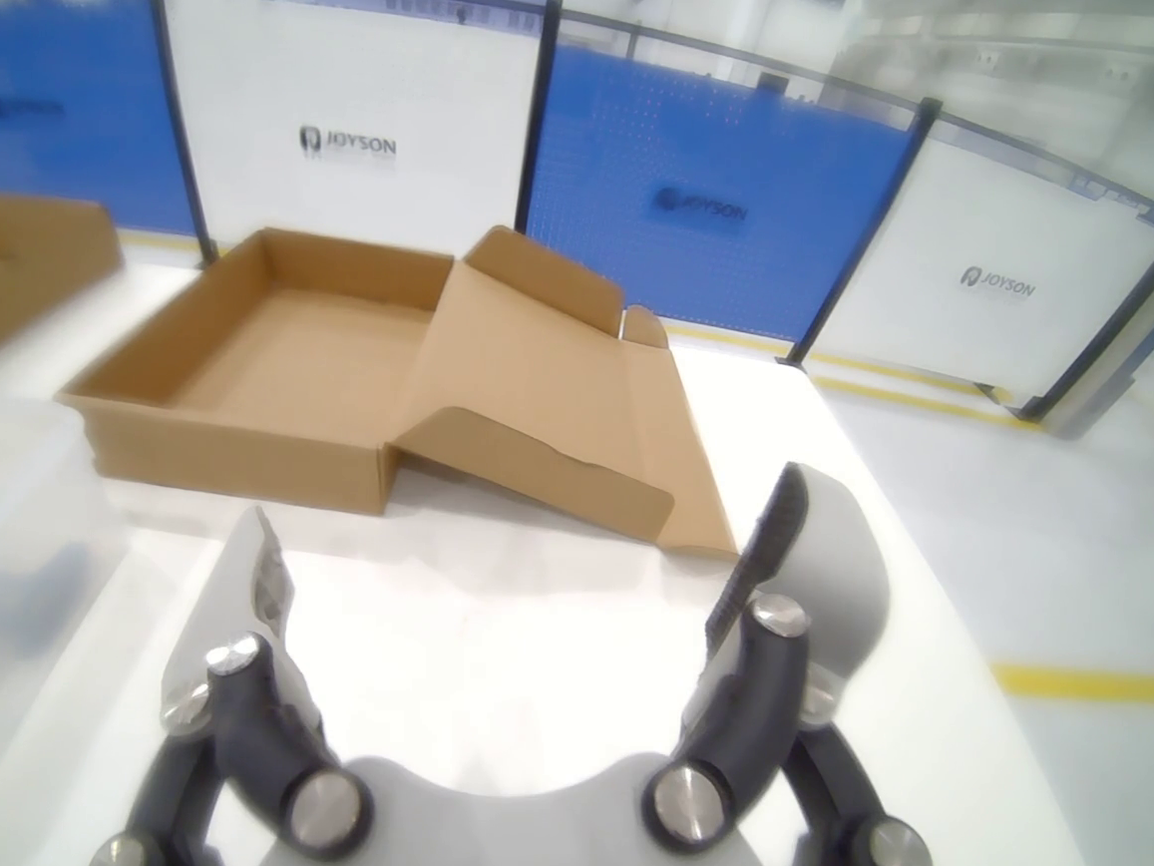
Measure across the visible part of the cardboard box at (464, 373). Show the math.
True size ≈ 48.9 cm
Edge pixels: (136, 334), (684, 400)
Apparent size = √((684 − 136)² + (400 − 334)²) = 552 px
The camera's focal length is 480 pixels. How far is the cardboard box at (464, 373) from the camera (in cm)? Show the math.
Distance = focal length × true size / apparent size = 480 × 48.9 / 552 = 42.5 cm
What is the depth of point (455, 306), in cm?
44.1
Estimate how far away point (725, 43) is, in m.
1.67
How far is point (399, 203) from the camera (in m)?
2.12
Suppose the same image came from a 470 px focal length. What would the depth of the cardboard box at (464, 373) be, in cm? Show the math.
Distance = focal length × true size / apparent size = 470 × 48.9 / 552 = 41.6 cm
